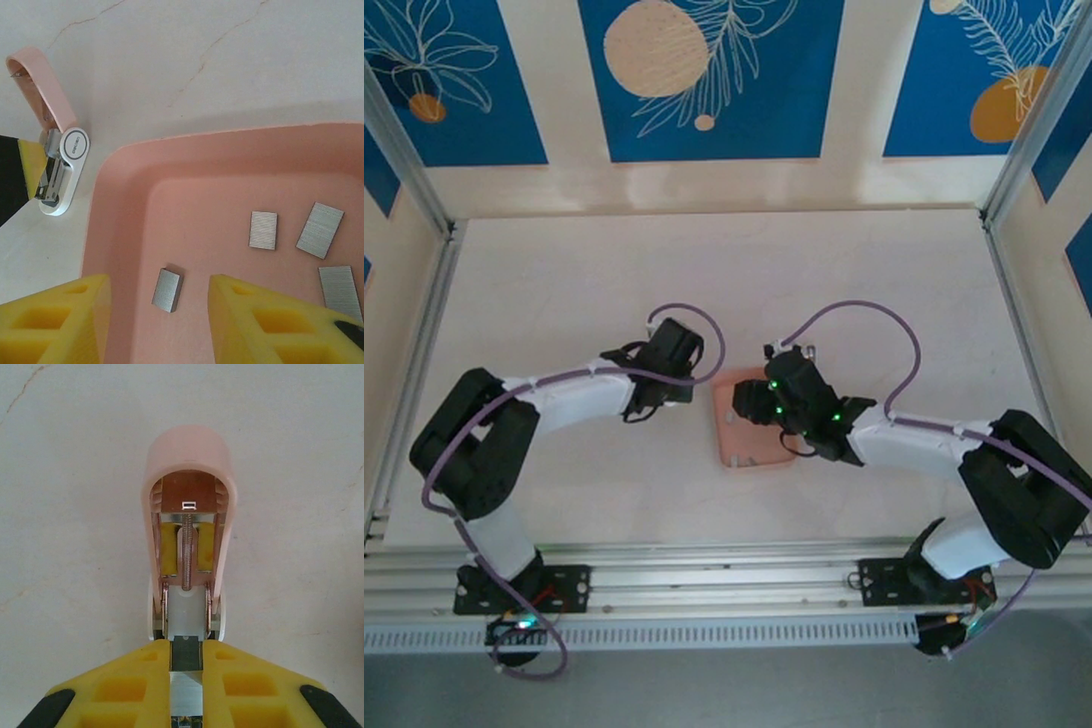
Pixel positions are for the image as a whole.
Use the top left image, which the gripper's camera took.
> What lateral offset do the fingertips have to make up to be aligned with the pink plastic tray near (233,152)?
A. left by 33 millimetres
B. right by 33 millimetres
B. right by 33 millimetres
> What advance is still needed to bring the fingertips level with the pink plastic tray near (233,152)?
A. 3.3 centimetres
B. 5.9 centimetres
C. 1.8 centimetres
B. 5.9 centimetres
